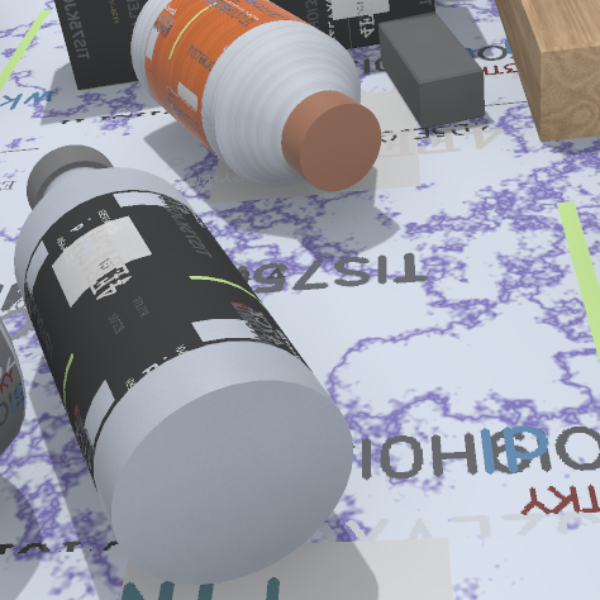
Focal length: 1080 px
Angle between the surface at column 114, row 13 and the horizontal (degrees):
90
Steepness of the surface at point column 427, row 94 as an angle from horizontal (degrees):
90
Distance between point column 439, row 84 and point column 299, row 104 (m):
0.08
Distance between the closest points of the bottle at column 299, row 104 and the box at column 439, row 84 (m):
0.03
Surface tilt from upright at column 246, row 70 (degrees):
43
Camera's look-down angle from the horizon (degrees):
36
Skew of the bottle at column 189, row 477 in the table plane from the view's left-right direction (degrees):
67
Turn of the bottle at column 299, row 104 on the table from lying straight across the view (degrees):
62
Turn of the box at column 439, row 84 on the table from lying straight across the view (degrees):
80
